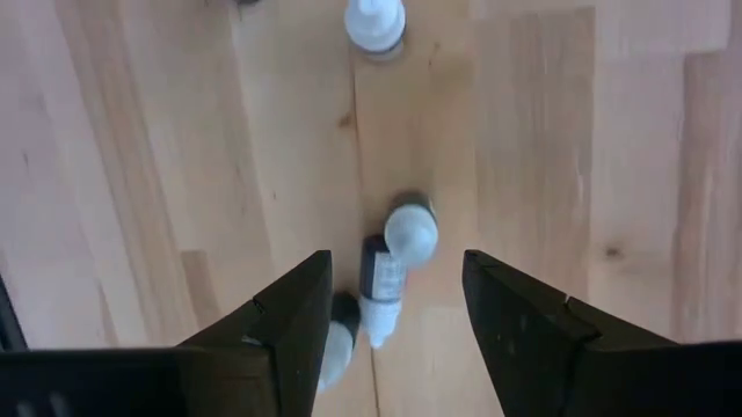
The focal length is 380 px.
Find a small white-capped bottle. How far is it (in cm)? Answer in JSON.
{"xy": [375, 16], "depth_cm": 10.1}
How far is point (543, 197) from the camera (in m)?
0.150
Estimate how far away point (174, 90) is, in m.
0.154
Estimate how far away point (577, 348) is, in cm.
6.1
